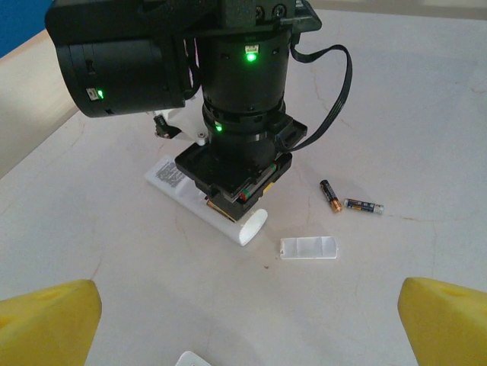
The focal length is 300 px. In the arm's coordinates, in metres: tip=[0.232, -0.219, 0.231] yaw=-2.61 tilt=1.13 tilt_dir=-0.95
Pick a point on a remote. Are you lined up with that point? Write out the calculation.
Remote: at (246, 227)
Going straight down, the gripper lands: below the picture
Error right in the picture ≈ -0.036 m
Error up in the picture ≈ 0.137 m
Picture right, in the arm's axes = (cos(yaw), sin(yaw)) = (cos(-2.61), sin(-2.61)) = (-0.862, -0.507)
Picture up, in the arm's axes = (-sin(yaw), cos(yaw)) = (0.507, -0.862)
Move = error right · picture right + error up · picture up = -0.036 · (-0.862, -0.507) + 0.137 · (0.507, -0.862) = (0.100, -0.100) m
Goal = tip + move = (0.232, -0.219) + (0.100, -0.100) = (0.332, -0.319) m
Length of the move = √(0.100² + (-0.100)²) = 0.141 m
Lined up (within 0.02 m)? 0.141 ≥ 0.02, so no
